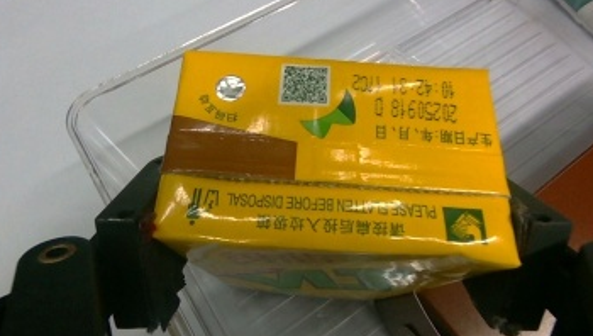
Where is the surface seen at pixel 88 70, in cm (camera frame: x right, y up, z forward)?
(-12.4, 5.8, 21.2)

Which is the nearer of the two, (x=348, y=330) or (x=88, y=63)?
(x=348, y=330)

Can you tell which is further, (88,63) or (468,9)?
(468,9)

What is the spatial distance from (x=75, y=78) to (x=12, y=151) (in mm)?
53

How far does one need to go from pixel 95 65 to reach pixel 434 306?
21.7 cm

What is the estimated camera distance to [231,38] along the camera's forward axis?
224 mm

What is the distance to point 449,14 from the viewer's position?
0.236 metres

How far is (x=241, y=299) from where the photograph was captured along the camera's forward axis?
0.163 m

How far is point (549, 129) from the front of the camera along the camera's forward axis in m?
0.204

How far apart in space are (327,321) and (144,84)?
0.162 meters

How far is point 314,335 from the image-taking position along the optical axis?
0.521 ft

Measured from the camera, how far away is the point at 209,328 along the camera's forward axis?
0.521ft

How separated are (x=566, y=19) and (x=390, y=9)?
0.109 m

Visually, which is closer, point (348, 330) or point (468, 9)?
point (348, 330)

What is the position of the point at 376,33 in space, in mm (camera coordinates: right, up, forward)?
(49, 83, 228)

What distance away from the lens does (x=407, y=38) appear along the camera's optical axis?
0.227m

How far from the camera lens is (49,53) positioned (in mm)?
217

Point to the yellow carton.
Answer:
(334,173)
